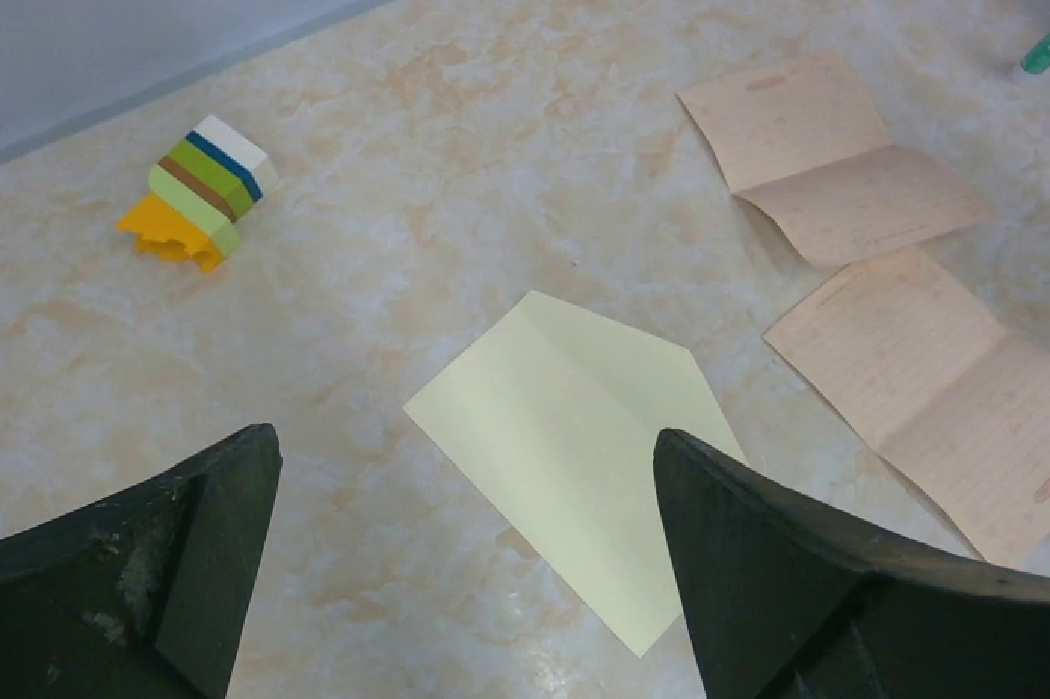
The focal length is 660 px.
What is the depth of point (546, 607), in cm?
40.7
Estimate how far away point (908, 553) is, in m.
0.078
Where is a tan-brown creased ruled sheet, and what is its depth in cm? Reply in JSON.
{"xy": [964, 403], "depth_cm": 44.1}
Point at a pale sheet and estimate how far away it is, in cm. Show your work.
Location: (546, 411)
Edge pixels: (521, 532), (697, 366)
Size in the image = sqrt((697 - 521)^2 + (532 - 366)^2) = 242 px
Real size: about 16.7 cm
Depth = focal length * real size / size in the image = 660 * 16.7 / 242 = 45.5 cm
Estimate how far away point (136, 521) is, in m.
0.089
